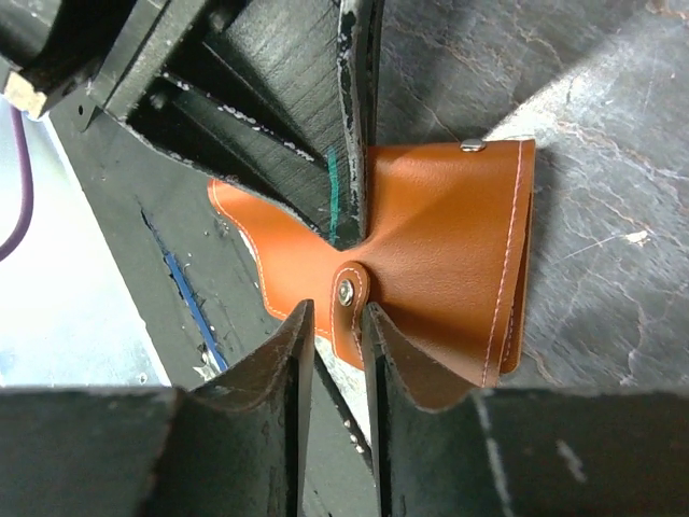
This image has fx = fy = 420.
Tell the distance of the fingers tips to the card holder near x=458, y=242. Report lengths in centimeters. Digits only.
5.0
